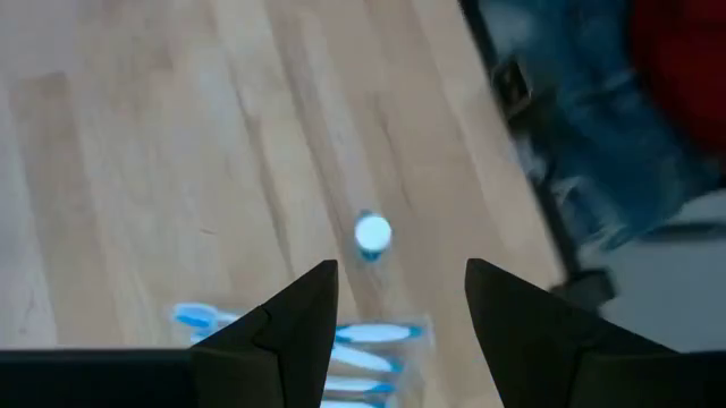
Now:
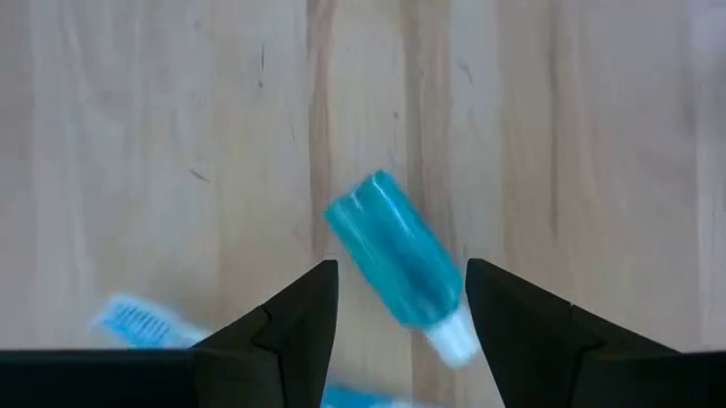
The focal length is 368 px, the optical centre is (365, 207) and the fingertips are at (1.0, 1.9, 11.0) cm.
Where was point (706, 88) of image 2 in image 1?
[464, 115]
